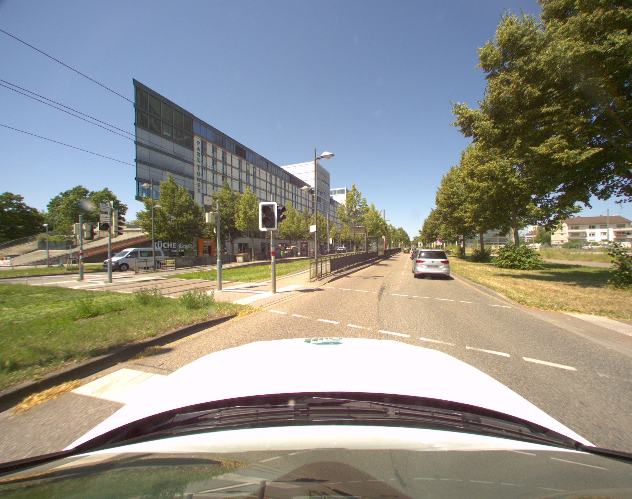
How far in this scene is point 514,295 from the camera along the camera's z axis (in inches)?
294

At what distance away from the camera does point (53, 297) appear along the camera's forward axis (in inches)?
320

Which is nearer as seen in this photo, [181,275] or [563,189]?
[563,189]

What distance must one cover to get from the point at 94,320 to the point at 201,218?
31107 millimetres

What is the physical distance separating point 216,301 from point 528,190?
15992 mm

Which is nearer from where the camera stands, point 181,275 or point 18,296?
point 18,296

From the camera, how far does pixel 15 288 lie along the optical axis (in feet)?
32.6

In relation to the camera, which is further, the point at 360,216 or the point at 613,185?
the point at 360,216

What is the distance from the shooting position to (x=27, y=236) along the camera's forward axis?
46293 millimetres

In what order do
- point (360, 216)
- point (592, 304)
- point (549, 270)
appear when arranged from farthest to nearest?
1. point (360, 216)
2. point (549, 270)
3. point (592, 304)

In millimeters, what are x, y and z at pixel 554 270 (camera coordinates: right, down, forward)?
(15832, 1506, 15965)

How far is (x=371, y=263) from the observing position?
23.5 m

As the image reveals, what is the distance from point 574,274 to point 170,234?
36.9 m

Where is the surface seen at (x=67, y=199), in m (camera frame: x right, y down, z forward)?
(-62.36, -11.89, 58.29)

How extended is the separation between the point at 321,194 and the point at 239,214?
2801 cm

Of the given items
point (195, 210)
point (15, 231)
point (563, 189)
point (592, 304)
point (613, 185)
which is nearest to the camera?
point (613, 185)

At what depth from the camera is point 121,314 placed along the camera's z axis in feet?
18.2

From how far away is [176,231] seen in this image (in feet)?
97.9

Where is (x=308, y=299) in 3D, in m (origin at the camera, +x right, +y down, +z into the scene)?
(-0.38, 1.61, 7.46)

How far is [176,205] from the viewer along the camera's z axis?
29.2 m

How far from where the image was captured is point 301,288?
9.57 m

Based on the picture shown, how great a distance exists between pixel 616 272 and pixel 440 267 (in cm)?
582

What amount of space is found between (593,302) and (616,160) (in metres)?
5.35
